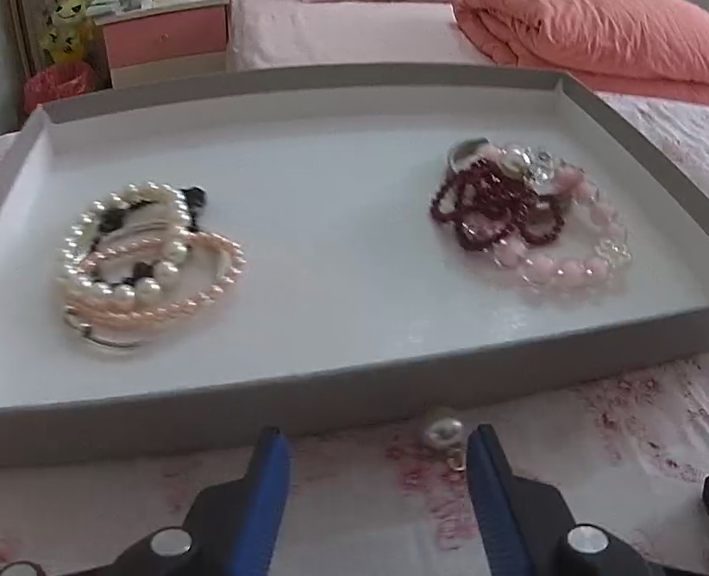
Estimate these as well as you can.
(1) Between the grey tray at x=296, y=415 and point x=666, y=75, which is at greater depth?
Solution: Point x=666, y=75
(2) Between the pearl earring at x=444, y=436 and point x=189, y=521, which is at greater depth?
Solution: The pearl earring at x=444, y=436
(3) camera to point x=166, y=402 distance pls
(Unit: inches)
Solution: 5.0 in
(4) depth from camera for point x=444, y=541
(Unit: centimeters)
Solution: 13.5 cm
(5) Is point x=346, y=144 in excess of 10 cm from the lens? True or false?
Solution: True
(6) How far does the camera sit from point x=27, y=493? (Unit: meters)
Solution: 0.136 m
